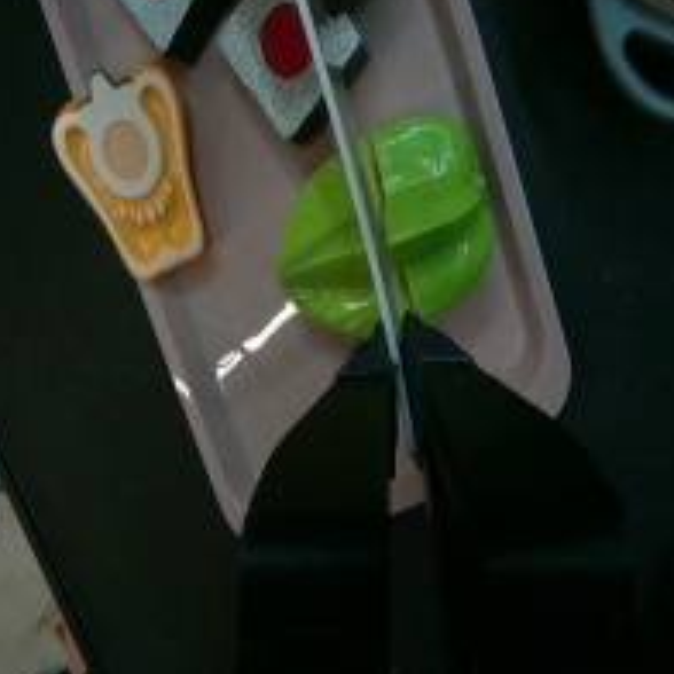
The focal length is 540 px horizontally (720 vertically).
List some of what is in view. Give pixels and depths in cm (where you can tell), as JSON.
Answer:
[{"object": "green plastic starfruit", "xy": [393, 232]}, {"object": "pale pink rectangular tray", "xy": [245, 352], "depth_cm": 26.0}, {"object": "thin white blade", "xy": [359, 194]}]

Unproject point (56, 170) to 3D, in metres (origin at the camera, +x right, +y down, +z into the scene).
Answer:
(-0.142, -0.063, 0.278)

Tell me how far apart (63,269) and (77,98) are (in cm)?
6.9

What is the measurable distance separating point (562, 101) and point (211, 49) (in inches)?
5.94

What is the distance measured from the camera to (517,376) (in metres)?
0.21

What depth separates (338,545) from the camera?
0.07 m

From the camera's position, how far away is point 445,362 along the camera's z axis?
0.378 ft

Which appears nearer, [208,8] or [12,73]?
[208,8]

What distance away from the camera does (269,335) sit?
0.25 meters

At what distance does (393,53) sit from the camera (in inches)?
8.36

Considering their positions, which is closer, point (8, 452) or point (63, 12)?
point (63, 12)

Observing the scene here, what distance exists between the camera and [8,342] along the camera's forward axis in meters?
0.31

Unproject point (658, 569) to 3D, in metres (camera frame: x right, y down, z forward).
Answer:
(0.123, 0.067, 0.200)

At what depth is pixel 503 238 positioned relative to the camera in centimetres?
20.7

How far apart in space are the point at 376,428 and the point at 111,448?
0.794 ft

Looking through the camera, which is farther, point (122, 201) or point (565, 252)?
point (122, 201)

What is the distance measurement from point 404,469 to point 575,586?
170mm

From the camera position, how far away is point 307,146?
0.23m
